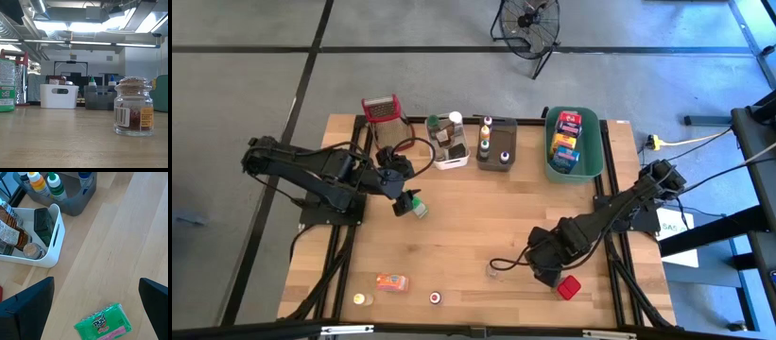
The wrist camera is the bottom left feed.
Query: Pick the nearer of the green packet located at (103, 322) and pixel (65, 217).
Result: The green packet located at (103, 322) is in front.
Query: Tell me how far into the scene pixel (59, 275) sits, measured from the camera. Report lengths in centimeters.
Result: Estimated at 36.5 centimeters.
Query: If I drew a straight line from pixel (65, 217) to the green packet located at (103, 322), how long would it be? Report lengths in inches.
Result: They're about 11.1 inches apart.
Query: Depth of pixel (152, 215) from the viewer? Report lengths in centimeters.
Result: Around 38.8 centimeters.
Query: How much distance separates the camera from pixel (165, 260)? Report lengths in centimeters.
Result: I'd say 34.4 centimeters.
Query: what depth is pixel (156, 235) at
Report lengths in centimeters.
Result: Pixel (156, 235) sits about 36.7 centimeters away.
